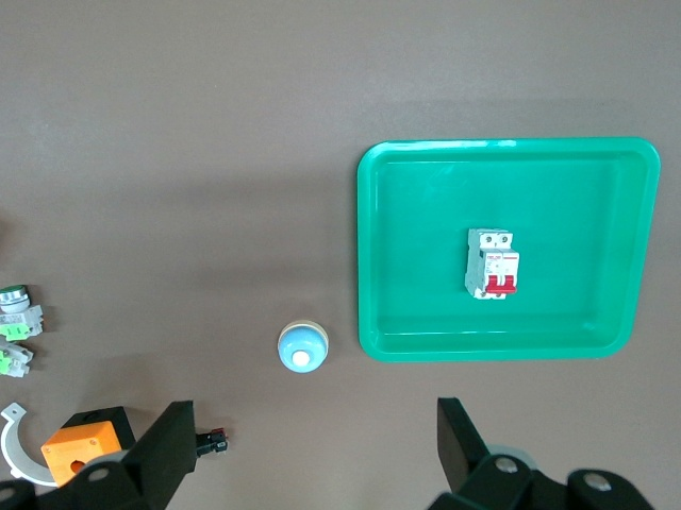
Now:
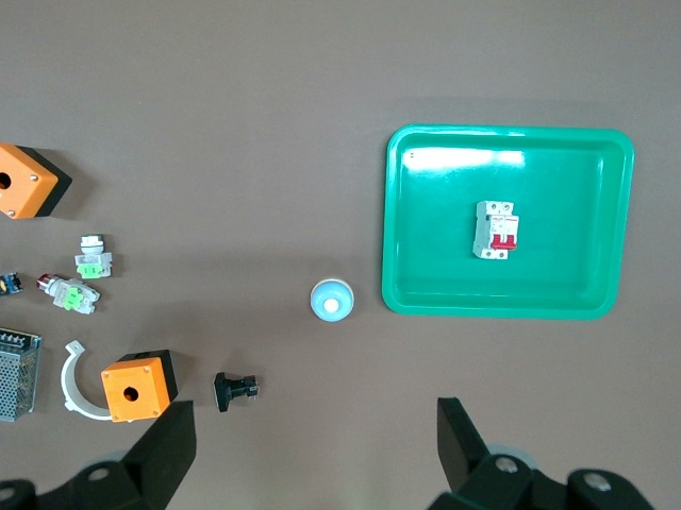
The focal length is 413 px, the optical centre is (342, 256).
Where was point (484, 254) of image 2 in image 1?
[478, 294]
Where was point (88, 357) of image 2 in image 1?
[32, 419]
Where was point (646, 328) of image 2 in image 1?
[663, 359]
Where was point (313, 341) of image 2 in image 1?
[285, 390]
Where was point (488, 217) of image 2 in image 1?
[483, 253]
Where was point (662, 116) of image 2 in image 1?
out of view
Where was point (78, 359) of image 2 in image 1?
[19, 423]
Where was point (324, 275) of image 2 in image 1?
[291, 318]
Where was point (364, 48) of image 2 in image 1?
[322, 43]
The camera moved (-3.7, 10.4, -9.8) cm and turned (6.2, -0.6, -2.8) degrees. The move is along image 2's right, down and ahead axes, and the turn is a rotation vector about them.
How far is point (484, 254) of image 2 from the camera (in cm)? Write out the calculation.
In image 1: (478, 294)
Lens distortion: small
Corrected for the turn = (478, 294) rotated by (-6.2, 0.6, 2.8) degrees = (482, 347)
Parallax in y = 347 - 254 = 93 px
Pixels from centre = 347 - 256 = 91 px
Depth = (focal length * move down - pixels from centre * move ahead) / parallax = (413 * 10.4 - 91 * (-9.8)) / 93 = (4295.2 - (-891.8)) / 93 = 5187 / 93 = 55.8 cm
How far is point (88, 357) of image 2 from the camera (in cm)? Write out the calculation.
In image 1: (32, 419)
Lens distortion: small
Corrected for the turn = (32, 419) rotated by (-6.2, 0.6, 2.8) degrees = (15, 455)
Parallax in y = 455 - 357 = 98 px
Pixels from centre = 455 - 256 = 199 px
Depth = (focal length * move down - pixels from centre * move ahead) / parallax = (413 * 10.4 - 199 * (-9.8)) / 98 = (4295.2 - (-1950.2)) / 98 = 6245.4 / 98 = 63.7 cm
